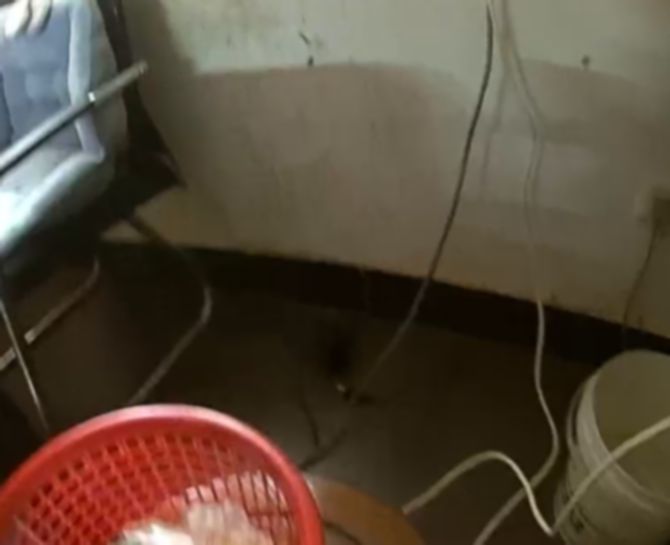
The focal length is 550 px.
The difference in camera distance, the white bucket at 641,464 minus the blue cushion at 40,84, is -162 mm.
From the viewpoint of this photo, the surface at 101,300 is 1352 mm away.
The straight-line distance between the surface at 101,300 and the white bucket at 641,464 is 1297 mm.
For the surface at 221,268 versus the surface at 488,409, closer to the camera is the surface at 488,409.
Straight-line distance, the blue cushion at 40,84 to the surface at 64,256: 384 mm.
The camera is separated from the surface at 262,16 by 878 mm.
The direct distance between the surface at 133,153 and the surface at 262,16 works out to 339 mm.
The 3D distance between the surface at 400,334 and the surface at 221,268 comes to 457 mm.
